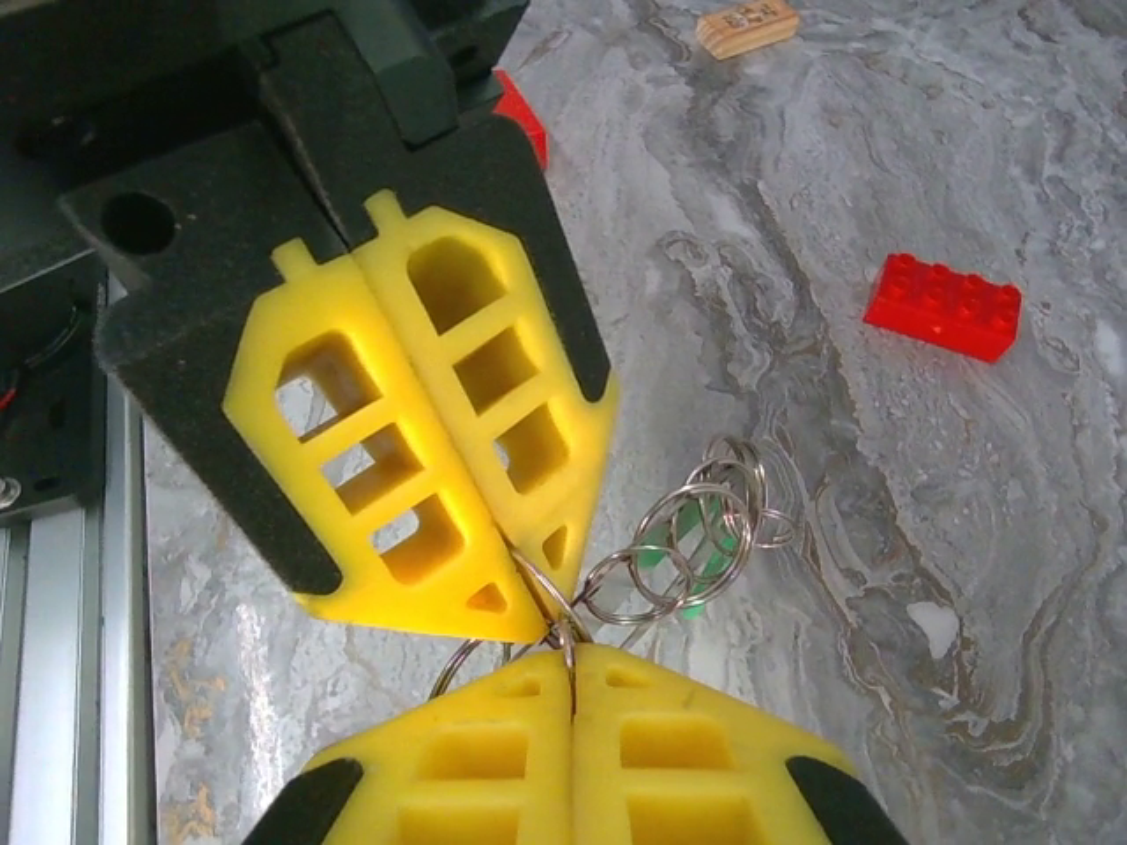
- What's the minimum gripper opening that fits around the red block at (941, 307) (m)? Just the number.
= 0.034
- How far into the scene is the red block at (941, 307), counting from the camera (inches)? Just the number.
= 12.5
